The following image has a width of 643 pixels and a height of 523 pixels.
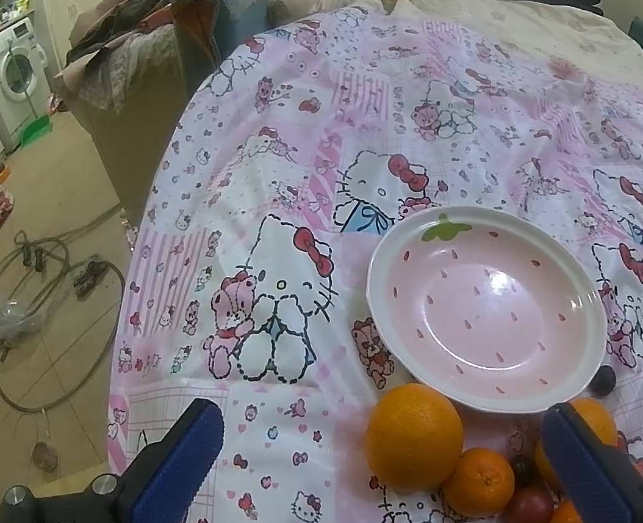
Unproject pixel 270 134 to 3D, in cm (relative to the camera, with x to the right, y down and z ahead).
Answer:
(-5.9, -14.0, 39.7)

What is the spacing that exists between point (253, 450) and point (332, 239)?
0.186m

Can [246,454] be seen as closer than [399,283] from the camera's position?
Yes

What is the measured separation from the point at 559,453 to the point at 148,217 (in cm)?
36.4

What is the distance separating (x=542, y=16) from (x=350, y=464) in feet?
4.690

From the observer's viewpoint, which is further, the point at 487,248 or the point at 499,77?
the point at 499,77

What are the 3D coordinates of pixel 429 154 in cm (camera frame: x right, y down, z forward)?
(12.3, -12.6, 41.4)

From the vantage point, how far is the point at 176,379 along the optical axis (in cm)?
24.1

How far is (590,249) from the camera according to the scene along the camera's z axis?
306 mm

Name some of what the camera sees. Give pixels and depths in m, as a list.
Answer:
- plate [486, 307]: 0.283 m

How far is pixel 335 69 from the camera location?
508 mm

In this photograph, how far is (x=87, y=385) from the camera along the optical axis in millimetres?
769

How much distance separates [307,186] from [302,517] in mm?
281

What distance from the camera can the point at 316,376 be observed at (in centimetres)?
22.7

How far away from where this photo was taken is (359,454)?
7.95 inches

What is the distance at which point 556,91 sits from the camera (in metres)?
0.496

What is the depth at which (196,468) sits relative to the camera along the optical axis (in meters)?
0.085

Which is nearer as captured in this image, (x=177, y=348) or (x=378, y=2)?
(x=177, y=348)
